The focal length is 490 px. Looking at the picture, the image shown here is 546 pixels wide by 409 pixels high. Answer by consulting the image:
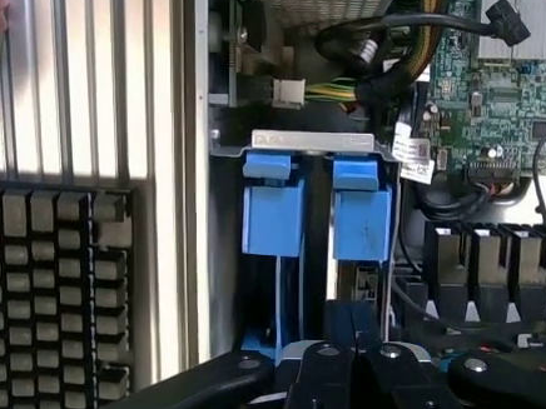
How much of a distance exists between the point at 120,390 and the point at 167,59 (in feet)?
0.756

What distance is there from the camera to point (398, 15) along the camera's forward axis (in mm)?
214

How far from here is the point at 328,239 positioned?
200mm

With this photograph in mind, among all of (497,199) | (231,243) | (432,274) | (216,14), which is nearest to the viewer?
(216,14)

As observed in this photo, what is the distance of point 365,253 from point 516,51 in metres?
0.186

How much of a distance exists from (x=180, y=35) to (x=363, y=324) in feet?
0.859

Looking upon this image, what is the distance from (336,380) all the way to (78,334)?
295 mm

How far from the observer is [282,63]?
28.6cm

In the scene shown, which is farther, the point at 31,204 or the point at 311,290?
the point at 31,204

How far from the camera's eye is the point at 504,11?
0.236 meters

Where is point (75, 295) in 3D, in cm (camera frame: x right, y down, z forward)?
(-13.0, 6.0, 33.8)

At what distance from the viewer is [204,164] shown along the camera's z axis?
170 millimetres

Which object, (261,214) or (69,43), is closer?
(261,214)

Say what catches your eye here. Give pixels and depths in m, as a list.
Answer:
- disk (361, 224): 0.182 m
- grey ribbed block (35, 312): 0.351 m

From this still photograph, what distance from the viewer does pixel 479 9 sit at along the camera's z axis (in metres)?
0.280

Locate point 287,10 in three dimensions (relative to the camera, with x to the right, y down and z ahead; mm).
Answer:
(6, -86, 214)

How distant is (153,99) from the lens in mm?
343

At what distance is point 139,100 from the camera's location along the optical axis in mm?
344
